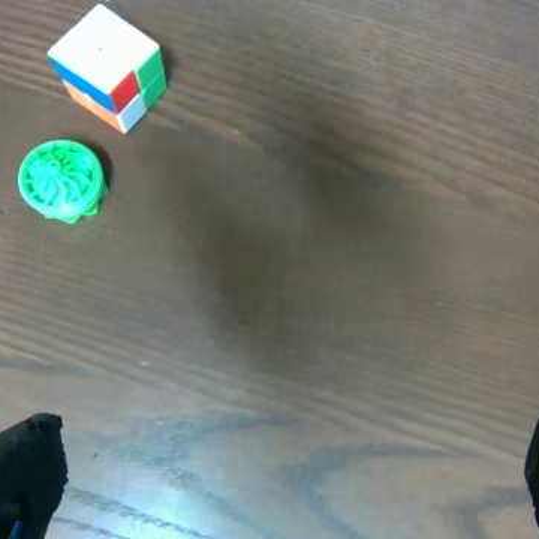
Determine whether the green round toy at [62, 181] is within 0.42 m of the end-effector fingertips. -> yes
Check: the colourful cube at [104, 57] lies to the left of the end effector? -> yes
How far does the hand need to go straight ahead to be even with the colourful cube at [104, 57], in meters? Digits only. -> 0.263
